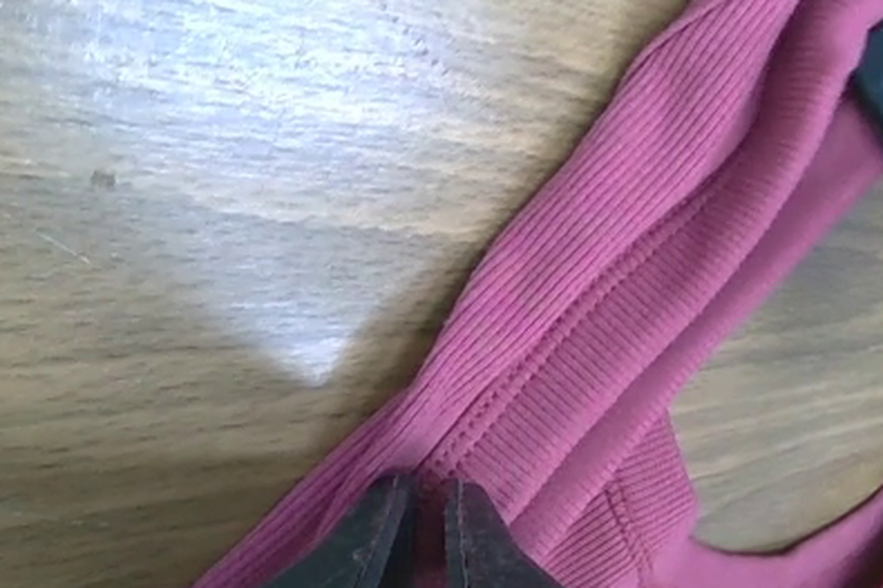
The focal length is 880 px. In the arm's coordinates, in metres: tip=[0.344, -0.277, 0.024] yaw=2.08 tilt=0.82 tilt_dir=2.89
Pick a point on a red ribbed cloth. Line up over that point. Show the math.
Red ribbed cloth: pixel (732, 148)
Where the gripper would land: (427, 496)
Offset right in the picture ≈ 0.063 m
Offset up in the picture ≈ 0.055 m
Picture right, in the arm's axes = (cos(yaw), sin(yaw)) = (cos(2.08), sin(2.08)) = (-0.487, 0.873)
Picture up, in the arm's axes = (-sin(yaw), cos(yaw)) = (-0.873, -0.487)
Move = offset right * picture right + offset up * picture up = 0.063 * (-0.487, 0.873) + 0.055 * (-0.873, -0.487) = (-0.079, 0.028) m
Goal = tip + move = (0.344, -0.277) + (-0.079, 0.028) = (0.265, -0.249) m
Distance to move = sqrt((-0.079)^2 + 0.028^2) = 0.084 m
Already lined up (within 0.02 m)? 0.084 >= 0.02, so no
